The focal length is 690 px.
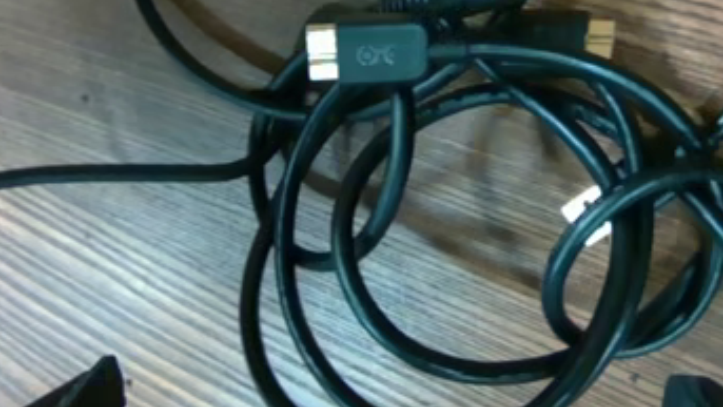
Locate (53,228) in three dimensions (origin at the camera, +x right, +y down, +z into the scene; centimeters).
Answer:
(-12.7, 1.0, 29.1)

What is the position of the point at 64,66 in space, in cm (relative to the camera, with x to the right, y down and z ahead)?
(-11.4, -5.3, 26.5)

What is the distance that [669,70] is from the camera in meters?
0.163

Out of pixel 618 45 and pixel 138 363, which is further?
pixel 138 363

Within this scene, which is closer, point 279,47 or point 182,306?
point 279,47

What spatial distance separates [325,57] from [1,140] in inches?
8.05

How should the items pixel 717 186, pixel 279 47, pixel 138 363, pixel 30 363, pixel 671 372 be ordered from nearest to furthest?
pixel 717 186
pixel 671 372
pixel 279 47
pixel 138 363
pixel 30 363

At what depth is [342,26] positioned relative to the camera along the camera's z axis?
14.6cm

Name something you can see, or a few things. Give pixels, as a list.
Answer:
- looped cables [475, 57]

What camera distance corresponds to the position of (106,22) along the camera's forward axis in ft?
0.817

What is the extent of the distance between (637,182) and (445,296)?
0.255ft

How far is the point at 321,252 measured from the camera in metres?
0.209

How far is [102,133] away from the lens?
0.866 feet

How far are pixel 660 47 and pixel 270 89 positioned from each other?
0.114m

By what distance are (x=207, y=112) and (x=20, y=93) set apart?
0.320ft

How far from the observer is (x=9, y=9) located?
27.2 centimetres

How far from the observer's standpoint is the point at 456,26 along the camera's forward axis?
0.513 feet

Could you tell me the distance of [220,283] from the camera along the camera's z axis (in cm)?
25.3
